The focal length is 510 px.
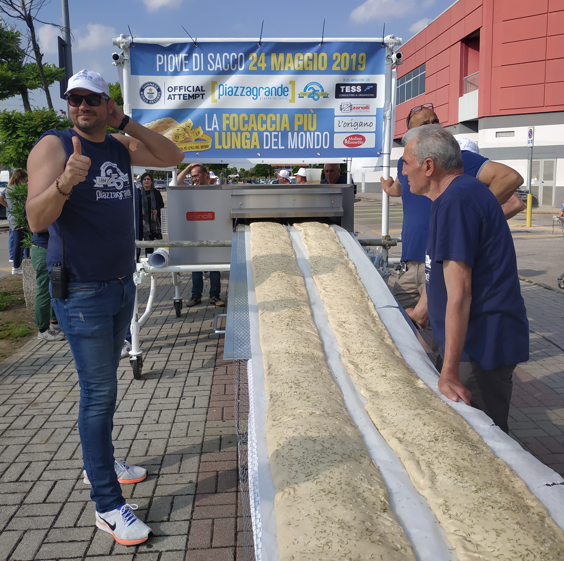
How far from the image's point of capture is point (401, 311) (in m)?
3.40

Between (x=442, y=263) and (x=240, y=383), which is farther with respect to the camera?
(x=240, y=383)

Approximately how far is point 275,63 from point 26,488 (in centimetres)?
418

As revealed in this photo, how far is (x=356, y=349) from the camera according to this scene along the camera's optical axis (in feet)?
9.60

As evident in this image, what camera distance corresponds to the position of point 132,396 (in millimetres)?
4500

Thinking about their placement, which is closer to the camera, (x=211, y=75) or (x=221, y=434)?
(x=221, y=434)

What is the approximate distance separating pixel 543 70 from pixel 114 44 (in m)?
29.0

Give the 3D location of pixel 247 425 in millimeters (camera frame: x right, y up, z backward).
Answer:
(-182, -766, -2676)

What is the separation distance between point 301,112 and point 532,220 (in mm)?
19153

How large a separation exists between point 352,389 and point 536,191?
2953cm

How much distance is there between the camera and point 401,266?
4480 millimetres

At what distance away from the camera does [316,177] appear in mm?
13797

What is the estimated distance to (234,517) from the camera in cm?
288

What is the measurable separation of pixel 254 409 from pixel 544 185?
1177 inches

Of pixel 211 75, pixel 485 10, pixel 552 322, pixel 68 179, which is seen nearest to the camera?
pixel 68 179

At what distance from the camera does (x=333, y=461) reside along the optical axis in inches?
76.4

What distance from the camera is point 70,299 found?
2.51 metres

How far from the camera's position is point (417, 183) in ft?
8.42

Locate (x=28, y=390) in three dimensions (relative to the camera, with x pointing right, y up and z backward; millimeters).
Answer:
(-2346, -1014, -4691)

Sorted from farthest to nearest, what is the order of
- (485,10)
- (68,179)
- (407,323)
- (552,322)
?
(485,10) → (552,322) → (407,323) → (68,179)

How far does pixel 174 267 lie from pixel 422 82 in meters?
39.5

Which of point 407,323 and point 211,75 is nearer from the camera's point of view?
point 407,323

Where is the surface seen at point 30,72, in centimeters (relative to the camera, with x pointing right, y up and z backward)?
(-624, 514, -1255)
